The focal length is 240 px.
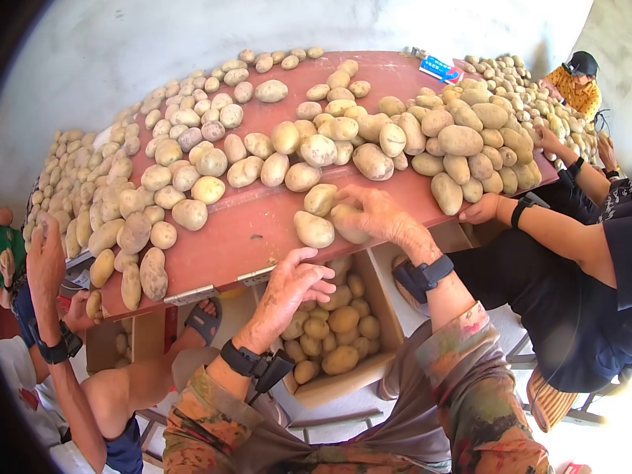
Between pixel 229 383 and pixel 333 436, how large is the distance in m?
0.553

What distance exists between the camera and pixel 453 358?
238 millimetres

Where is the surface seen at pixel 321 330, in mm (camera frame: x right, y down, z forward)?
(8, 220, 542)

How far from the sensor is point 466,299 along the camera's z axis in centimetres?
25.7

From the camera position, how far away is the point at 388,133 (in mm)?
398

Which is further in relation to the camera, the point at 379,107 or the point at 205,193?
the point at 379,107

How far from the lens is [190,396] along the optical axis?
0.234 m

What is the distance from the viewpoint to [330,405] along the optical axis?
593 mm

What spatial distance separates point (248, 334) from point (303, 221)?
0.619 feet

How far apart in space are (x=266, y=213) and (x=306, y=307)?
0.267 m

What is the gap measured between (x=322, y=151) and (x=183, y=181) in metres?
0.265

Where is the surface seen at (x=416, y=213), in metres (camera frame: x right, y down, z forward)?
(0.196, -0.045, 0.445)

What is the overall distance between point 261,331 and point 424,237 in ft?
0.785

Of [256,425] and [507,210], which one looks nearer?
[256,425]

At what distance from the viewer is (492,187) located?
0.420 m

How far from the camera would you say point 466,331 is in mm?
239

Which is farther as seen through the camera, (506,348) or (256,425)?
(506,348)

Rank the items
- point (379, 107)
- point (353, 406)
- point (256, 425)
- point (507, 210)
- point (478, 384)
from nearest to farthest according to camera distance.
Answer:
point (478, 384) → point (256, 425) → point (507, 210) → point (379, 107) → point (353, 406)

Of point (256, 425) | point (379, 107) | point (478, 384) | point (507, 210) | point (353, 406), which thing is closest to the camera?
point (478, 384)

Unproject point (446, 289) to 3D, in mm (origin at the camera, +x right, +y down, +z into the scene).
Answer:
(159, 67, 264)

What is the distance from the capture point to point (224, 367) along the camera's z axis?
0.857 feet

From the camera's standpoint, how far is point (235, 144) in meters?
0.445

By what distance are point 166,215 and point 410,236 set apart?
449 millimetres
